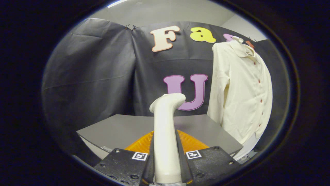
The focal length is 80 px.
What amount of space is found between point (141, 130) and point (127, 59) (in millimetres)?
543

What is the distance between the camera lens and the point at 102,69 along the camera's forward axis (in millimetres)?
374

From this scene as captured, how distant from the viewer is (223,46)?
0.773 ft

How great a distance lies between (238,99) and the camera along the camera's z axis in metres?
0.213

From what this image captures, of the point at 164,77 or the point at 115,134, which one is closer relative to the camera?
the point at 115,134

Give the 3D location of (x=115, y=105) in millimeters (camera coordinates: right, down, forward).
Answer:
(-303, 61, 429)

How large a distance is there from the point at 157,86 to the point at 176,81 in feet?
0.492

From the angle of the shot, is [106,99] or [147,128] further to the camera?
[106,99]

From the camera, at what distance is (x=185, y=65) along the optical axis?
556 mm

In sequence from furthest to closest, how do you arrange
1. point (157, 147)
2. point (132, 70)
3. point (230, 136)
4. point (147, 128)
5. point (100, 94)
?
point (132, 70) > point (100, 94) > point (147, 128) > point (230, 136) > point (157, 147)

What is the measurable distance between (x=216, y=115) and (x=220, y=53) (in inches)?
11.07

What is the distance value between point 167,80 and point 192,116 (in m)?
0.350

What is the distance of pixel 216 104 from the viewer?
0.918 ft

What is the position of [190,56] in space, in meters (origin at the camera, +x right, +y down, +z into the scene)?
(0.172, -0.334, 0.541)

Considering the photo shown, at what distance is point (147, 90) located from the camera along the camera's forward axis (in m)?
0.610

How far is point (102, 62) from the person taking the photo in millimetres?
367

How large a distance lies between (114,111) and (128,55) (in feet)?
1.549

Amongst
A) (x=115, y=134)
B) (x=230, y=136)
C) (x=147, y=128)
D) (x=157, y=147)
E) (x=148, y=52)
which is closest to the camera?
(x=157, y=147)

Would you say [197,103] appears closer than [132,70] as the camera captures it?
No

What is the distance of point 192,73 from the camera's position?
0.556 metres

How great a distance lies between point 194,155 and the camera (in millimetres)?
59

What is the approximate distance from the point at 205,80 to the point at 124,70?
55.6 cm

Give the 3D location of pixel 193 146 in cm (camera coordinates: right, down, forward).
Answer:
(3.3, 7.1, 8.5)
